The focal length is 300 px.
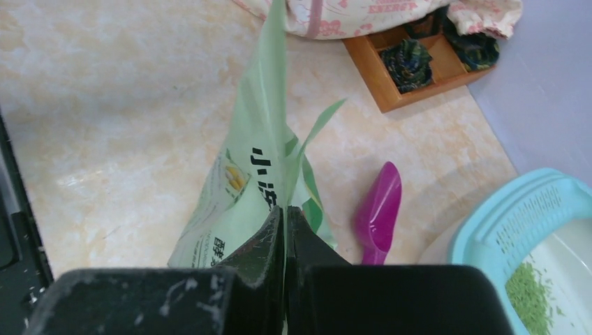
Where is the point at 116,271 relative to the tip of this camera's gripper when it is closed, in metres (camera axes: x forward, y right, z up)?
(-0.115, -0.016, 0.009)

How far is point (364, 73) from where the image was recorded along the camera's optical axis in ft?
1.64

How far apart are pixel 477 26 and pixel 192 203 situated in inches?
21.00

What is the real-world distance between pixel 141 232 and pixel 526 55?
655 millimetres

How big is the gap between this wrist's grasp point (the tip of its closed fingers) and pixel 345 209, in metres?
0.29

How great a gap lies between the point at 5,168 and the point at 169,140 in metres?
0.16

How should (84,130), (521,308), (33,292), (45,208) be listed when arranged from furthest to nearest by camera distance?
(521,308) → (84,130) → (45,208) → (33,292)

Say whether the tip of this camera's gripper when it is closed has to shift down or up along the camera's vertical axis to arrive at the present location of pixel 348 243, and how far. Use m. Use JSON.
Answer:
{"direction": "down", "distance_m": 0.080}

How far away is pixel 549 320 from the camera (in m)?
0.48

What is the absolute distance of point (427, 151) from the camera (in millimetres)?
506

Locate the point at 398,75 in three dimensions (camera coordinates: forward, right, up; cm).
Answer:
(46.7, 16.0, 14.6)

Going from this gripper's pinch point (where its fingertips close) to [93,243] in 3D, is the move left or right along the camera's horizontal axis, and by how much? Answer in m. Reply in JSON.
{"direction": "left", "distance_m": 0.211}

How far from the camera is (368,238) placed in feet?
1.22

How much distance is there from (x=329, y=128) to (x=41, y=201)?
0.36m

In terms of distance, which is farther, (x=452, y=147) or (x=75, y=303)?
(x=452, y=147)

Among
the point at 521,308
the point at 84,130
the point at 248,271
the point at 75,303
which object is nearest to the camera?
the point at 75,303

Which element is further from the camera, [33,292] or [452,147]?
[452,147]

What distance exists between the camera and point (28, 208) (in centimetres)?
30.9

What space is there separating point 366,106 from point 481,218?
23.5 cm

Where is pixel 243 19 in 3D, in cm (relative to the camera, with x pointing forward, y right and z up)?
(46.6, -8.2, 23.2)

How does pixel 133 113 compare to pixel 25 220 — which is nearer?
pixel 25 220

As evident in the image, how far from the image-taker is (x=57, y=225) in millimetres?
312

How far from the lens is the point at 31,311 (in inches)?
11.15

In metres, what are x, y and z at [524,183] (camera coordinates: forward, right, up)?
(0.411, 0.315, -0.020)

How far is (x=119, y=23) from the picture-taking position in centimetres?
40.0

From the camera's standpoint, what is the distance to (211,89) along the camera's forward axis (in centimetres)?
41.3

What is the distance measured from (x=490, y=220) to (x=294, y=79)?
0.32m
